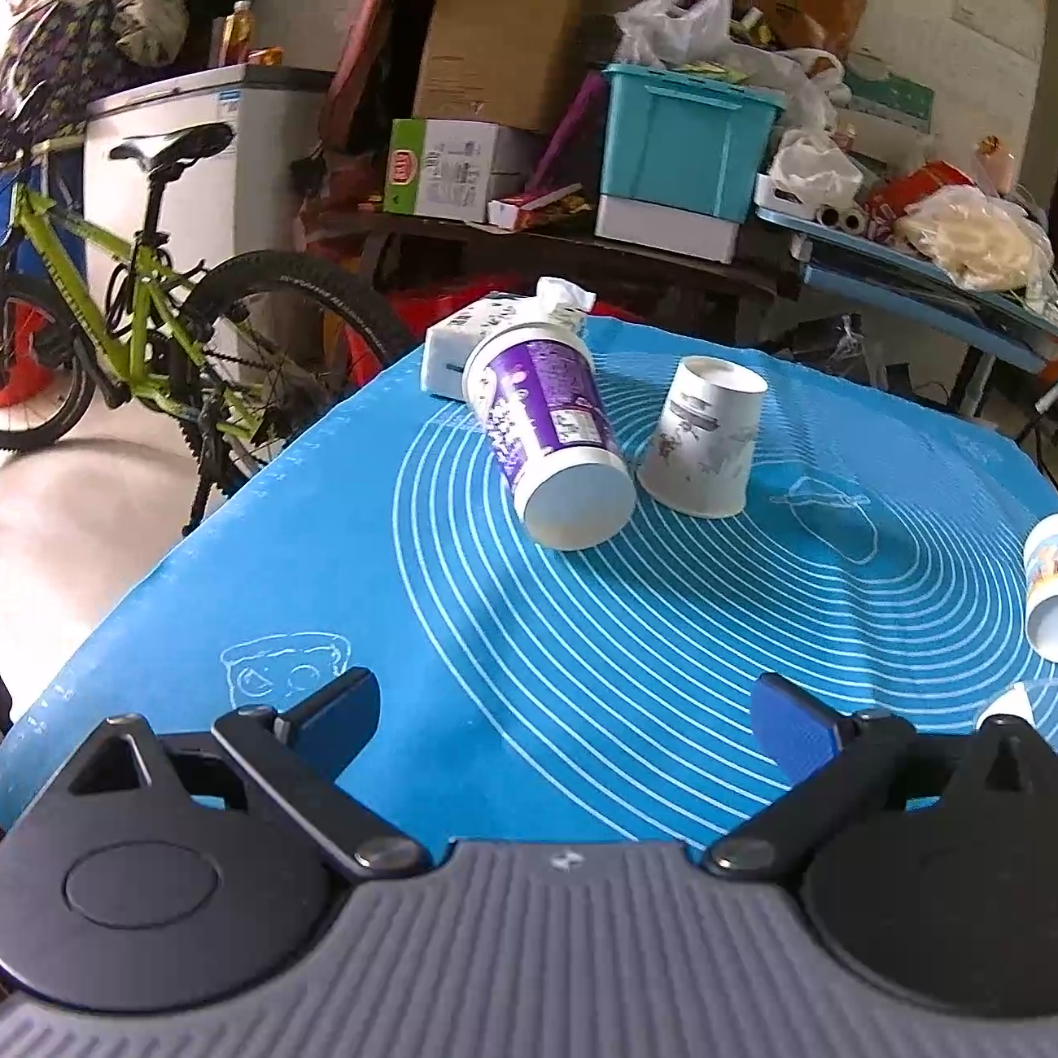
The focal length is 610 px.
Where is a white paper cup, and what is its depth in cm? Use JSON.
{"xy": [703, 440], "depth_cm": 31.5}
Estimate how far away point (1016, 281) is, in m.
0.769
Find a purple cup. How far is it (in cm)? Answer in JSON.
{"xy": [547, 440], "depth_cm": 27.0}
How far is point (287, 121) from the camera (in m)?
1.001
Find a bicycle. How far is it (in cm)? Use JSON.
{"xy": [121, 325], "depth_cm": 72.8}
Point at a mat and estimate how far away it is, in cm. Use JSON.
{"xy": [649, 635], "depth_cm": 25.3}
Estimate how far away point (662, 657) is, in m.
0.242
